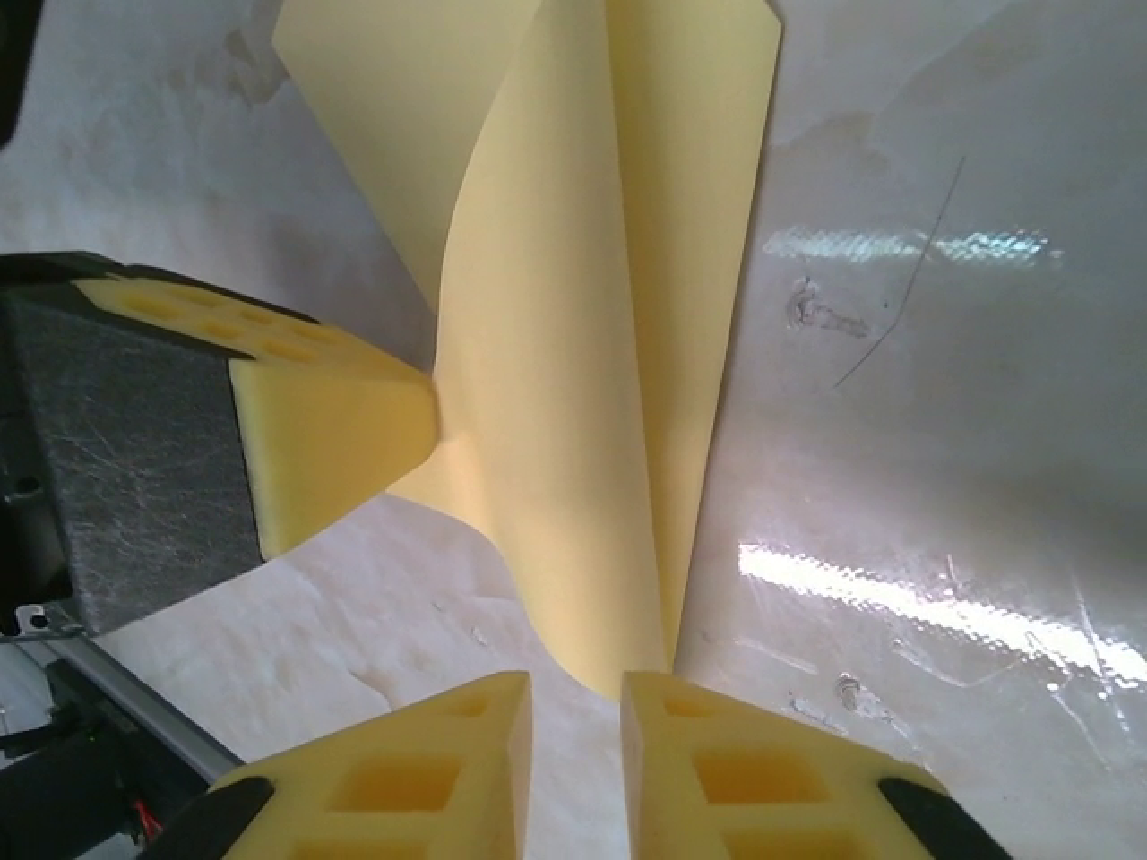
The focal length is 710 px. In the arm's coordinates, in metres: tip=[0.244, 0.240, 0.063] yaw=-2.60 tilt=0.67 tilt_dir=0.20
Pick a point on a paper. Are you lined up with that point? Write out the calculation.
Paper: pixel (551, 156)
Where the gripper would land if it went straight down: (743, 566)
Gap right in the image ≈ -0.027 m
Gap up in the image ≈ 0.073 m
Image right, in the arm's axes = (cos(yaw), sin(yaw)) = (cos(-2.60), sin(-2.60)) = (-0.857, -0.516)
Image up, in the arm's axes = (-sin(yaw), cos(yaw)) = (0.516, -0.857)
Move = gap right * image right + gap up * image up = -0.027 * (-0.857, -0.516) + 0.073 * (0.516, -0.857) = (0.061, -0.049) m
Target = tip + move = (0.244, 0.240) + (0.061, -0.049) = (0.305, 0.191) m
Length of the move = sqrt(0.061^2 + (-0.049)^2) = 0.078 m
Lined up (within 0.02 m)? 0.078 >= 0.02, so no
